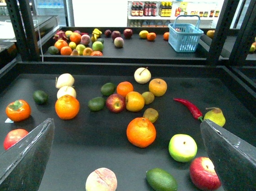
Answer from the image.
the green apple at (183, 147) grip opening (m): 0.085
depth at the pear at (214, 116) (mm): 662
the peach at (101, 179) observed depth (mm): 446
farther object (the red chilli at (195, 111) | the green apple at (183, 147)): red chilli
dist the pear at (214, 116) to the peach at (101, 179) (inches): 18.8
